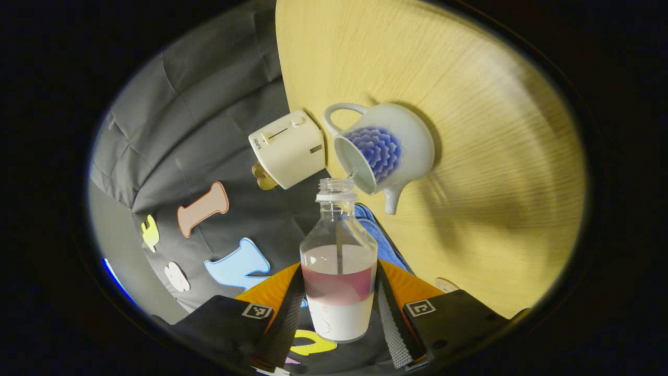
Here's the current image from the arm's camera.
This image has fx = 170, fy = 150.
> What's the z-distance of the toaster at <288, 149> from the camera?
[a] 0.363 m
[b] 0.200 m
a
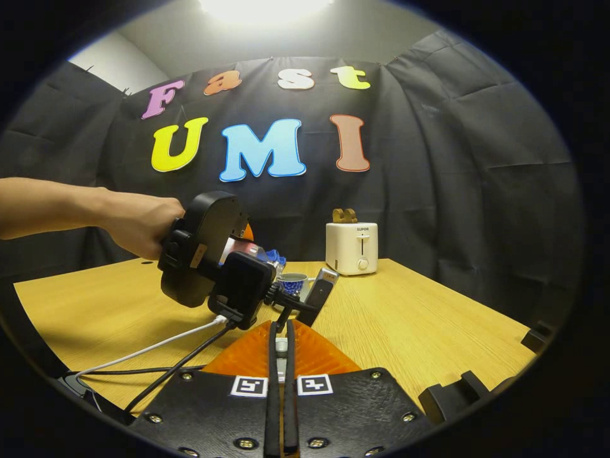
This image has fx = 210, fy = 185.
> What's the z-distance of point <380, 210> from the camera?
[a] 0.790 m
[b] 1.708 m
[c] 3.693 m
a
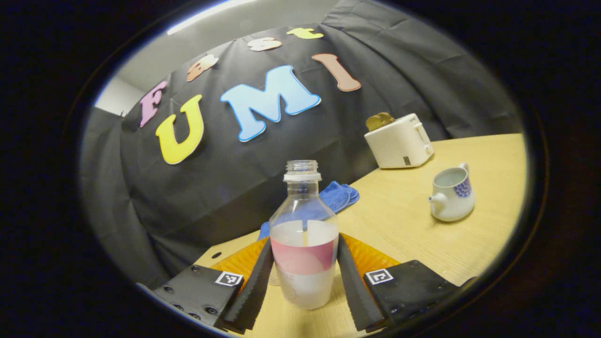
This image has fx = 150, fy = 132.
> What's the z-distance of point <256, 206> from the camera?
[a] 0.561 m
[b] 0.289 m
a
